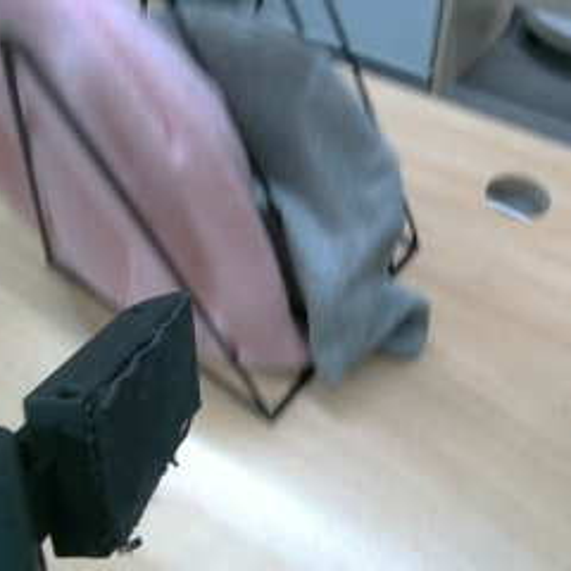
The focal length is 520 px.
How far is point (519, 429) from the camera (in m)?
0.277
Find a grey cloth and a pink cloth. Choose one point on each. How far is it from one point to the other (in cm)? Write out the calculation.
Grey cloth: pixel (319, 148), depth ≈ 23.6 cm
Pink cloth: pixel (139, 93), depth ≈ 17.6 cm
Difference across the image ≈ 5.8 cm
Depth difference = 23.6 − 17.6 = 6.0 cm
Distance = √(difference across the image² + depth difference²) = √(5.8² + 6.0²) = 8.3 cm
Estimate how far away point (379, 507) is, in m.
0.249
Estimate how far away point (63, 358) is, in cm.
29.6
